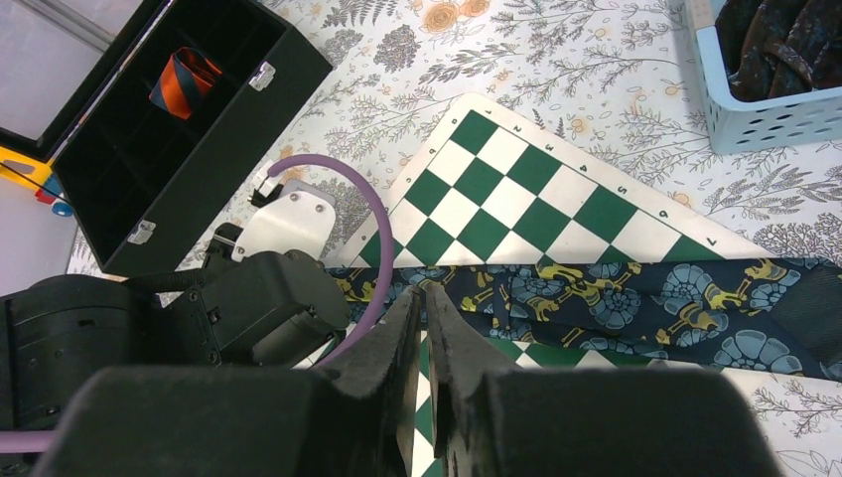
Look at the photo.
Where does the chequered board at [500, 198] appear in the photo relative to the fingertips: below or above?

above

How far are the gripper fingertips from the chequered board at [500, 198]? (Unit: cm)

25.9 centimetres

